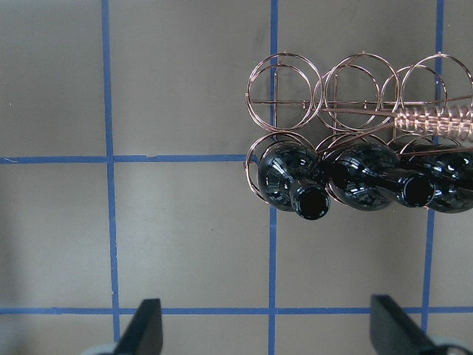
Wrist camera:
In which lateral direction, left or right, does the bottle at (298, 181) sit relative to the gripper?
Right.
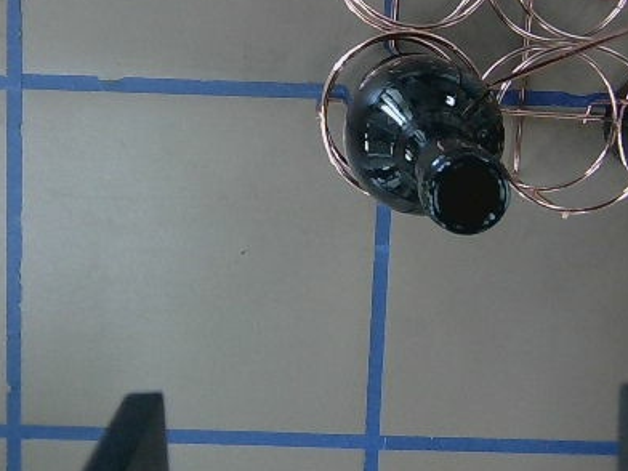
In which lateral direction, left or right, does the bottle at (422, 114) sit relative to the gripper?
Right.
